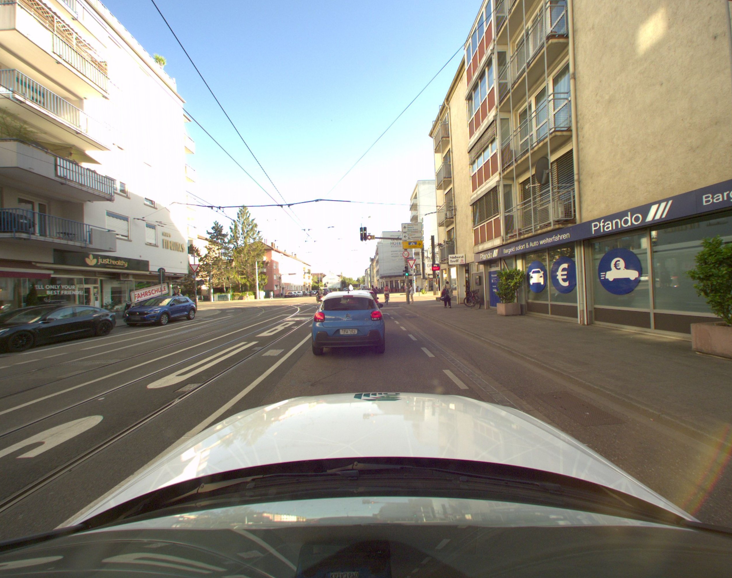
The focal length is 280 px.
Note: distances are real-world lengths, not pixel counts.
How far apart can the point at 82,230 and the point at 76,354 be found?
38.7 feet

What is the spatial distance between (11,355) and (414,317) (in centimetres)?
1442

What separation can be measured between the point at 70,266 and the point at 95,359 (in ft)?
39.3

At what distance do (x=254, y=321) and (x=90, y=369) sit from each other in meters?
8.09

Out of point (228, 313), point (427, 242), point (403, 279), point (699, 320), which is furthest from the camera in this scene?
point (403, 279)

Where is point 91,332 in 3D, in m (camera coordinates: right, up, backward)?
(-11.32, -1.79, -11.95)

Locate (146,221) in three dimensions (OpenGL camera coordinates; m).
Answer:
(-15.37, 4.68, -20.10)

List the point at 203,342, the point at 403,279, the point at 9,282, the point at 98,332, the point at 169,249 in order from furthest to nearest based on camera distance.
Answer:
1. the point at 403,279
2. the point at 169,249
3. the point at 9,282
4. the point at 98,332
5. the point at 203,342

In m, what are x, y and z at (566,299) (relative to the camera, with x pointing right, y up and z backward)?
(6.43, -0.33, -8.80)

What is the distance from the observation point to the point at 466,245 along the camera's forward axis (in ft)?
56.0

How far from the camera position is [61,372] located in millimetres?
6019

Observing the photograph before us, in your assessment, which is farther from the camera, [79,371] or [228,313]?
[228,313]

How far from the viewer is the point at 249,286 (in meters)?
67.2

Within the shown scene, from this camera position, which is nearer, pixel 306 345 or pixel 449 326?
pixel 306 345

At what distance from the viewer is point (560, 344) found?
19.9 feet

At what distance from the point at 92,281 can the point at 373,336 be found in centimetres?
2171

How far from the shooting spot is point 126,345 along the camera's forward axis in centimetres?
895

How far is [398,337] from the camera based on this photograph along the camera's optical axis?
8.69 meters

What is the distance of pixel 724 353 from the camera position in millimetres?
4288

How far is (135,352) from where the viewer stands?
7.70m

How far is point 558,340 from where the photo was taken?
6.31 m

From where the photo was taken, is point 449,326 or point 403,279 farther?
point 403,279

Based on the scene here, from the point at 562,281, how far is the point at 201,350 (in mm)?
11089
